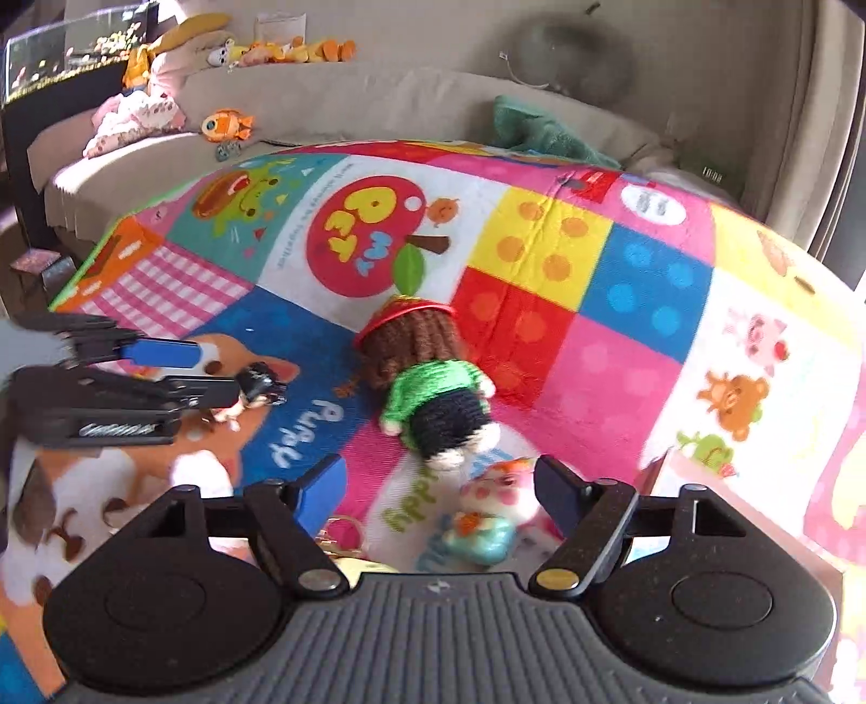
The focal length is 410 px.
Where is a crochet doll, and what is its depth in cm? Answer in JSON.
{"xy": [437, 409], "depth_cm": 25.2}
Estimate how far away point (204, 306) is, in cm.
35.9
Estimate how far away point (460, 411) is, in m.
0.25
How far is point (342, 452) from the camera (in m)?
0.26
